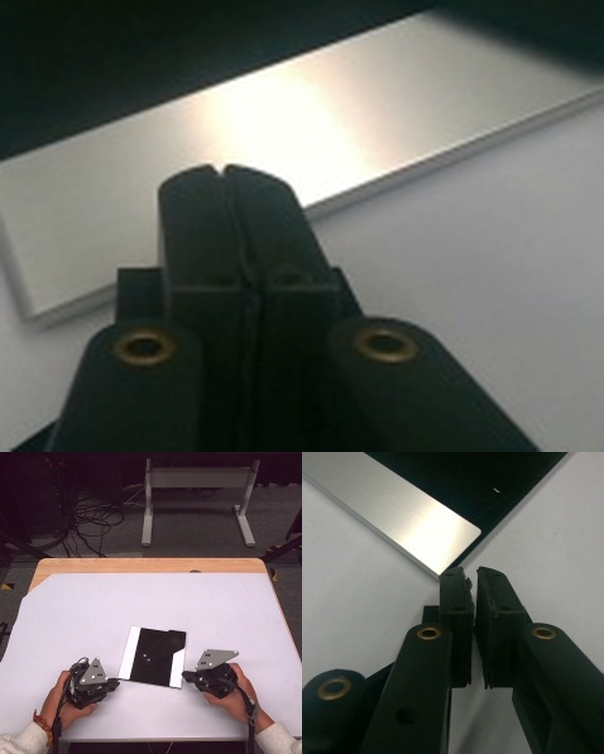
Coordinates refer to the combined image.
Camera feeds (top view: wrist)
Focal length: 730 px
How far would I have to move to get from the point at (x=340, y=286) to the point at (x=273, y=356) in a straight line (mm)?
12 mm.
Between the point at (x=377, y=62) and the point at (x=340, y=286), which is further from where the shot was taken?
The point at (x=377, y=62).
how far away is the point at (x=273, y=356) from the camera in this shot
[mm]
77 mm.
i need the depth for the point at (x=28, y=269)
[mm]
116 mm.
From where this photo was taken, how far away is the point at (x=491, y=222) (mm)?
136 mm.
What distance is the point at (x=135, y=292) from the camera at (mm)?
83 mm.
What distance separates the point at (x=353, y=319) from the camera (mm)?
77 mm.
